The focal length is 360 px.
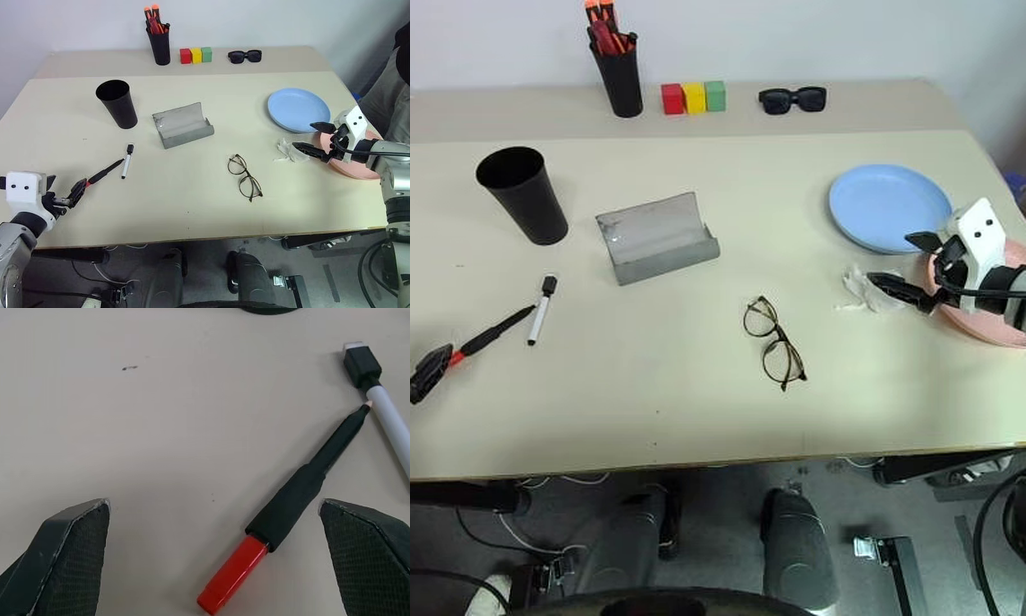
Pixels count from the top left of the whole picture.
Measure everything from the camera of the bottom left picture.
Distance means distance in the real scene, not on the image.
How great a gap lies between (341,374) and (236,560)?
128 millimetres

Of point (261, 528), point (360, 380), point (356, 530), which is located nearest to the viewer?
point (356, 530)

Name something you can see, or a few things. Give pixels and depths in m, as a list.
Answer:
- black marker [303,497]: 0.151 m

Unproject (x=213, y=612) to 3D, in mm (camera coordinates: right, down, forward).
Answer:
(3, 52, 121)

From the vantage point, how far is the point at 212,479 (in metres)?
0.16

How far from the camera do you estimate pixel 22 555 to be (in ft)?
0.21

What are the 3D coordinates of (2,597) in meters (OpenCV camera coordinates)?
(-0.035, 0.023, 0.058)

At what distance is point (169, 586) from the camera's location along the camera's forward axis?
131 millimetres

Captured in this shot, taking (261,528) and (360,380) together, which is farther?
(360,380)

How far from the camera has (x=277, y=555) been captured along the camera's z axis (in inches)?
5.42

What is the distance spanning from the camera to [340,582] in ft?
0.30

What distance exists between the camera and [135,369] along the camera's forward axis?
0.720 ft

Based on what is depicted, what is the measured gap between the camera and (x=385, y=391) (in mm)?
187

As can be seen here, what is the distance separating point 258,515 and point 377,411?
0.282ft

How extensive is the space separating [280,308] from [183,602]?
0.690 feet

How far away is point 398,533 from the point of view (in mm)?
75

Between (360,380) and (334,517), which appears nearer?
(334,517)

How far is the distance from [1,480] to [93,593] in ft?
0.39
